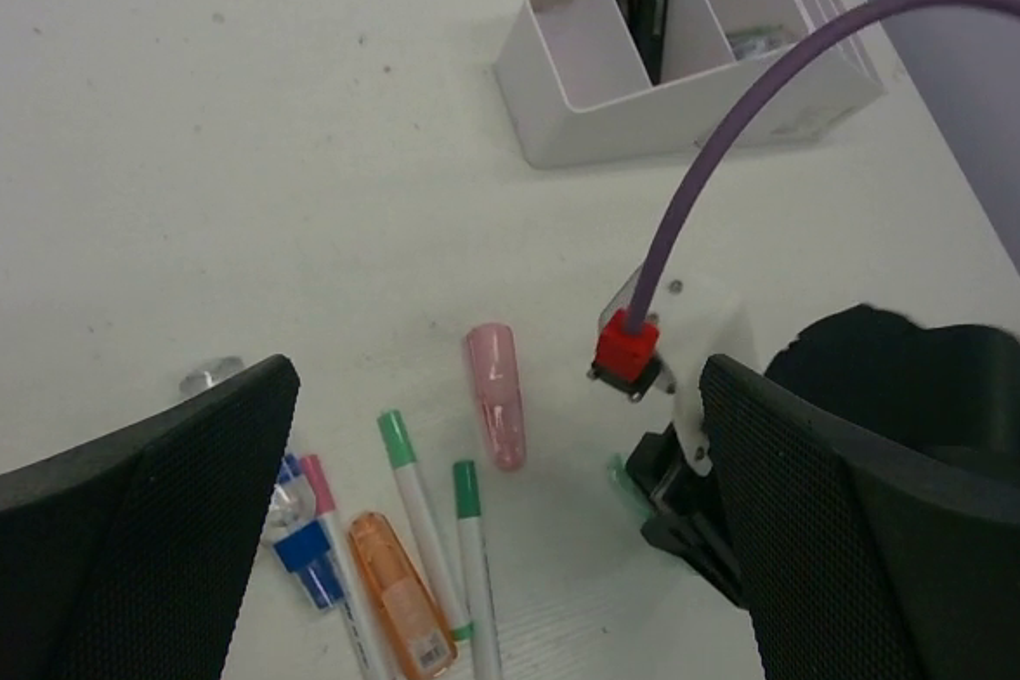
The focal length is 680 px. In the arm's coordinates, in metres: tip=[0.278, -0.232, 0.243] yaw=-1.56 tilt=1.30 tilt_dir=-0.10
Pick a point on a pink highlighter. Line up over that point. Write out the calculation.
Pink highlighter: pixel (491, 354)
Where the gripper would land: (344, 520)
Gap right in the picture ≈ 0.073 m
Gap up in the picture ≈ 0.094 m
Picture right, in the arm's axes = (cos(yaw), sin(yaw)) = (cos(-1.56), sin(-1.56)) = (0.011, -1.000)
Picture up, in the arm's axes = (-sin(yaw), cos(yaw)) = (1.000, 0.011)
Move = gap right × picture right + gap up × picture up = 0.073 × (0.011, -1.000) + 0.094 × (1.000, 0.011) = (0.095, -0.072) m
New position = tip + move = (0.278, -0.232) + (0.095, -0.072) = (0.373, -0.304) m
Length of the move = √(0.095² + (-0.072)²) = 0.119 m
Lined up before moving (within 0.02 m)? 0.119 ≥ 0.02, so no
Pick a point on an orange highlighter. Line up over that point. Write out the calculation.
Orange highlighter: pixel (410, 616)
Where the gripper would land: (344, 520)
Gap right in the picture ≈ 0.036 m
Gap up in the picture ≈ -0.044 m
Picture right, in the arm's axes = (cos(yaw), sin(yaw)) = (cos(-1.56), sin(-1.56)) = (0.011, -1.000)
Picture up, in the arm's axes = (-sin(yaw), cos(yaw)) = (1.000, 0.011)
Move = gap right × picture right + gap up × picture up = 0.036 × (0.011, -1.000) + (-0.044) × (1.000, 0.011) = (-0.044, -0.036) m
New position = tip + move = (0.278, -0.232) + (-0.044, -0.036) = (0.234, -0.268) m
Length of the move = √((-0.044)² + (-0.036)²) = 0.057 m
Lined up before moving (within 0.02 m)? 0.057 ≥ 0.02, so no
